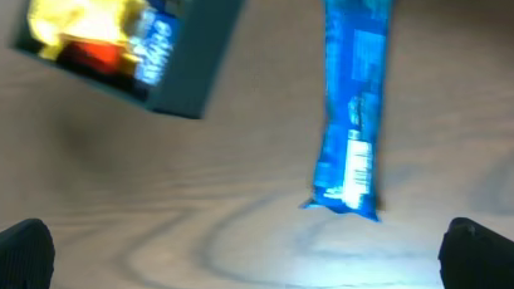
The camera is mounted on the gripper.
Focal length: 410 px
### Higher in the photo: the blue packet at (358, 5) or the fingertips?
The blue packet at (358, 5).

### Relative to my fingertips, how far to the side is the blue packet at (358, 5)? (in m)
0.085 m to the right.

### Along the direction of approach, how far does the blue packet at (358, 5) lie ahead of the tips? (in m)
About 0.231 m.

